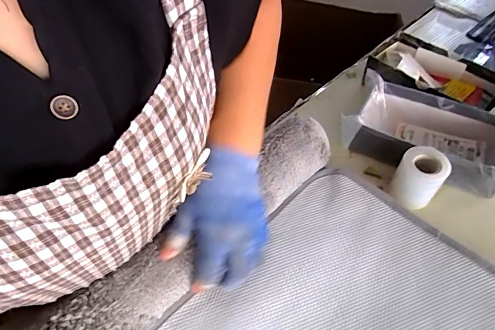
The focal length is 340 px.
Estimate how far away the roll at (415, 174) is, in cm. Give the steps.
Edge pixels: (437, 149), (399, 203)
Actual size ≈ 9.0 cm
Size in the image = sqrt((437 - 399)^2 + (203 - 149)^2) = 66 px
Distance = focal length * actual size / size in the image = 340 * 9.0 / 66 = 46.4 cm
